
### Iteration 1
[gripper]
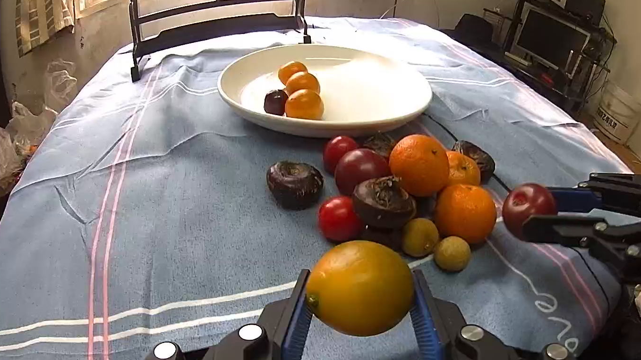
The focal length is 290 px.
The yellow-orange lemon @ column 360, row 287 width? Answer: About 0.038 m.
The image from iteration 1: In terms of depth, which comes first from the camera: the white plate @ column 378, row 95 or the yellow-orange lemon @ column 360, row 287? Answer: The yellow-orange lemon.

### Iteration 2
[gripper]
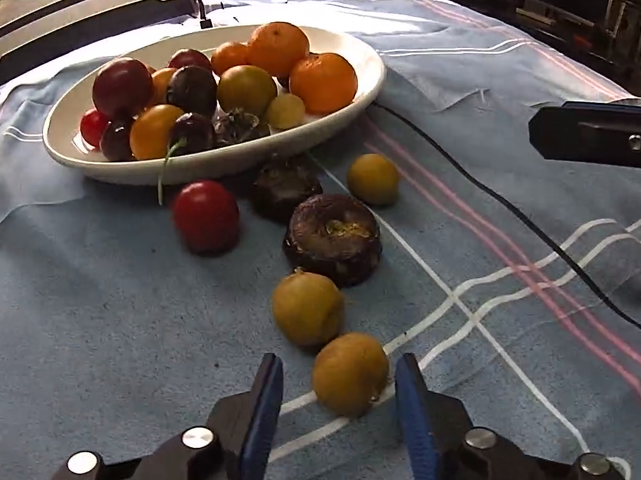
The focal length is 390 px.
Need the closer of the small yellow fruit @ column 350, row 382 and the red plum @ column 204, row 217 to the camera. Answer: The small yellow fruit.
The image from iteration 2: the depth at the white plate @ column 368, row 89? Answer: About 0.223 m.
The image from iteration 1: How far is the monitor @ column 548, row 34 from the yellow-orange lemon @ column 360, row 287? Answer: About 1.772 m.
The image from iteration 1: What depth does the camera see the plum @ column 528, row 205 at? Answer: About 0.158 m.
